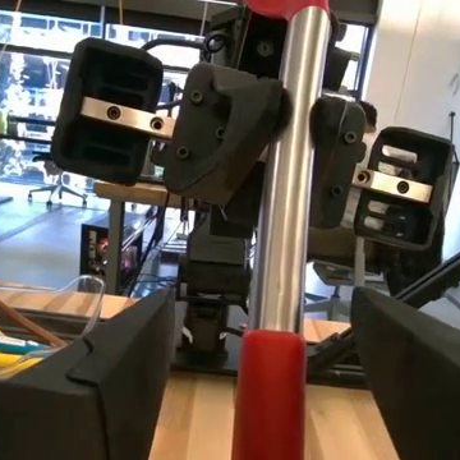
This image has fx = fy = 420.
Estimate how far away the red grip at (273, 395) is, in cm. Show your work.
Real size ≈ 1.5 cm
Endpoints: (238, 394), (304, 397)
Apparent size = √((304 − 238)² + (397 − 394)²) = 66 px
Depth = focal length × real size ÷ apparent size = 420 × 1.5 ÷ 66 = 9.5 cm
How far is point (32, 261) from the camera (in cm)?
293.8
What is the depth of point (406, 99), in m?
4.051
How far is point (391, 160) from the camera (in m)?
0.208
